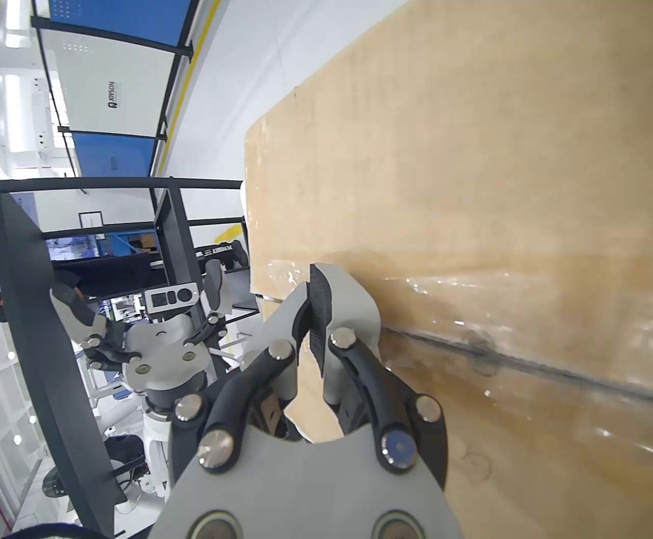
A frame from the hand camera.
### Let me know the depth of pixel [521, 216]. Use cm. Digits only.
6

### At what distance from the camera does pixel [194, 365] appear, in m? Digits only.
0.24

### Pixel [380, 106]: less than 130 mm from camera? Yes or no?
Yes

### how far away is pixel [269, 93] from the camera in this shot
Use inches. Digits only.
51

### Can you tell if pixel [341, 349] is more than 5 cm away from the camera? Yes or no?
Yes

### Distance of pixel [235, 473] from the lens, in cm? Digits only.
5

